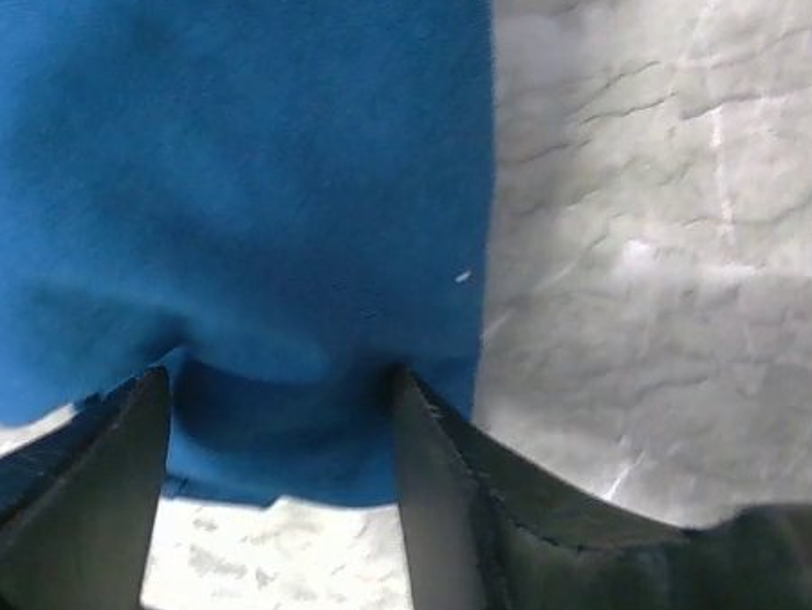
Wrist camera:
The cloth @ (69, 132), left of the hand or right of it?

left

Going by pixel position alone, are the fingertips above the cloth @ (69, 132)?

no

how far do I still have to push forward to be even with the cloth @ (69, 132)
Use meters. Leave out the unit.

0.014

